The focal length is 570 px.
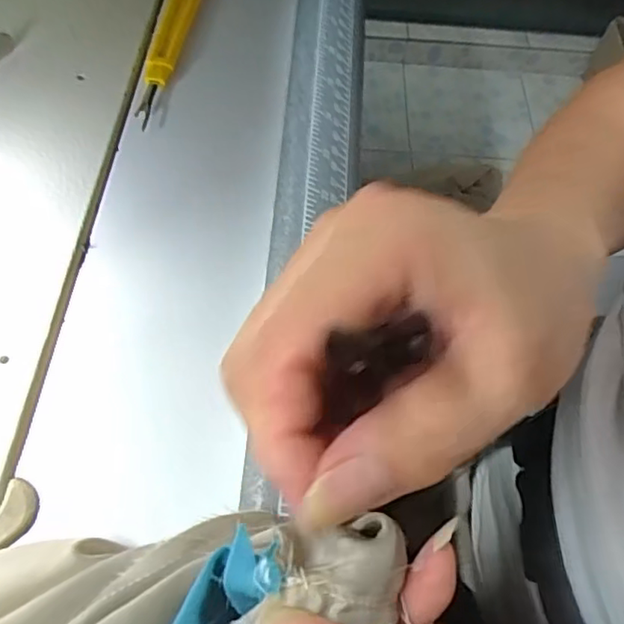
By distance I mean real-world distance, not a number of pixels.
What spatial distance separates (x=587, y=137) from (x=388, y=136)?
3.746 feet

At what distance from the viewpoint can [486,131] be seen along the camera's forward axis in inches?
52.58

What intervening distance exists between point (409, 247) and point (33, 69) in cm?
23.7

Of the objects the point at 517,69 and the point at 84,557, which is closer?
the point at 84,557

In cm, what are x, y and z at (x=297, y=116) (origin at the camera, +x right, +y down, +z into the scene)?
(-0.7, -9.8, 28.0)

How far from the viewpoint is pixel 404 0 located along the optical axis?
4.491 ft

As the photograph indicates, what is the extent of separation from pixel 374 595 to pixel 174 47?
0.868 feet

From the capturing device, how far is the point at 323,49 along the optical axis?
1.009 feet

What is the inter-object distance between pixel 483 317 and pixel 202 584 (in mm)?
97

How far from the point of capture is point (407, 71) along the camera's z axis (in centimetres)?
140.2

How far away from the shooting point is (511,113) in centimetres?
136.9

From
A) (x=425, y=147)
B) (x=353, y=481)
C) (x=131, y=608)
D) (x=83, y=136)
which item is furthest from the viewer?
(x=425, y=147)

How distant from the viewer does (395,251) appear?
0.454 ft

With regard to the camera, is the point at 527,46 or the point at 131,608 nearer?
the point at 131,608

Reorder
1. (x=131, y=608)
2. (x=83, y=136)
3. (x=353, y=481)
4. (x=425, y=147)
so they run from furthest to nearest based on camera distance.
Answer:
1. (x=425, y=147)
2. (x=83, y=136)
3. (x=131, y=608)
4. (x=353, y=481)

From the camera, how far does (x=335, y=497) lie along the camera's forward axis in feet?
0.431

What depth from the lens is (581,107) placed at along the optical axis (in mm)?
291

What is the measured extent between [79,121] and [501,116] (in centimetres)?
128.9

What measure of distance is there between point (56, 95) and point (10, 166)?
47mm

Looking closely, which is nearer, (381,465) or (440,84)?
(381,465)

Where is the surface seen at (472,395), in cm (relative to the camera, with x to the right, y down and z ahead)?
(3.9, 2.0, 13.7)

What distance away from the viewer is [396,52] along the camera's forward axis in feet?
4.557

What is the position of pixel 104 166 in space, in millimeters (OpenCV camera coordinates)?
(-93, -66, 257)
